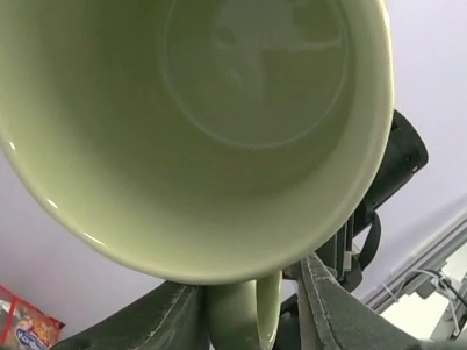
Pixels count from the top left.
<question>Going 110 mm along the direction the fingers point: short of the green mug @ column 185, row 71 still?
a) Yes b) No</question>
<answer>b</answer>
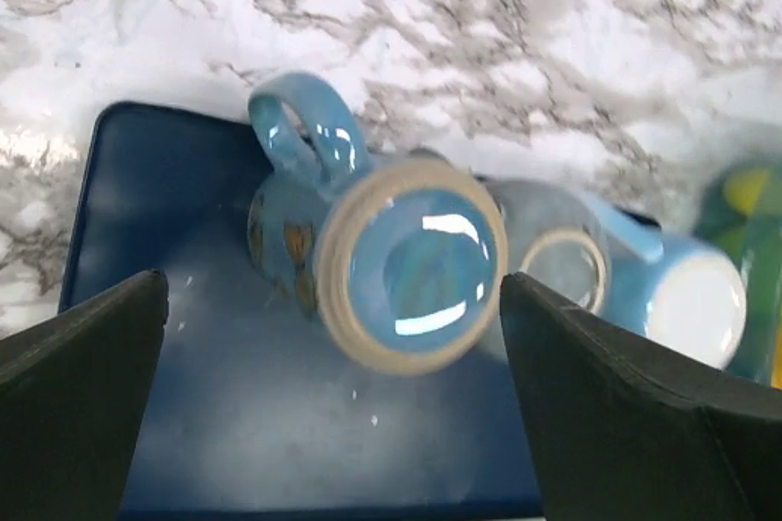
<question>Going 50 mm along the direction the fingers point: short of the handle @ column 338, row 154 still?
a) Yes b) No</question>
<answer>a</answer>
